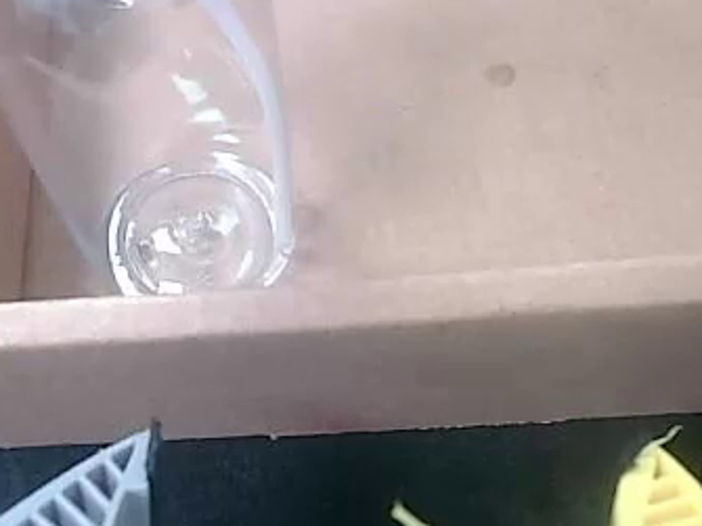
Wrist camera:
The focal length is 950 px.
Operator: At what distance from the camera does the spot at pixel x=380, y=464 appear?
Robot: Close to 17cm.
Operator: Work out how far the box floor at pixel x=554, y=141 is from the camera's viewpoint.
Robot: Close to 20cm.
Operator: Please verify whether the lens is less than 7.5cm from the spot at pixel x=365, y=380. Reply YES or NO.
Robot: NO
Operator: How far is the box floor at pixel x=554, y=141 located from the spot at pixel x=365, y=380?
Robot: Best guess: 8cm.
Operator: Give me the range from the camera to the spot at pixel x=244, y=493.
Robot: Roughly 17cm.
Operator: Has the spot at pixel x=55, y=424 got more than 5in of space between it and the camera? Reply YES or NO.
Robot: YES
